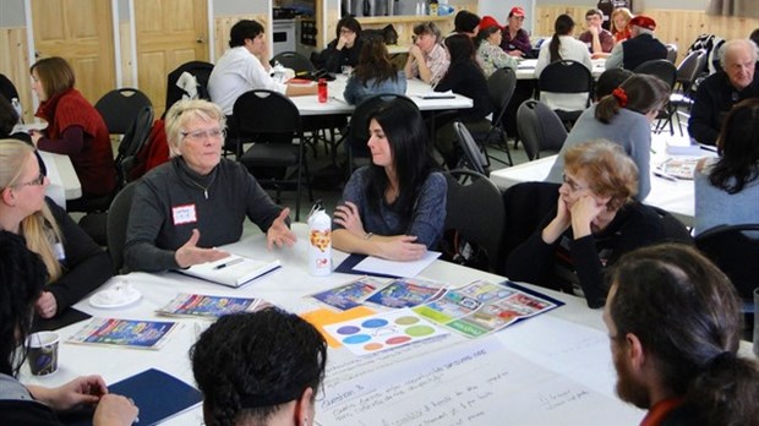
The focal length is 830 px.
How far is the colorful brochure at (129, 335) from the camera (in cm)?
223.0
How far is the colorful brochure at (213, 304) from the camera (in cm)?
240.8
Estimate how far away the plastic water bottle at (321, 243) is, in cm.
264.3
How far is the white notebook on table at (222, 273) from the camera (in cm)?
265.0
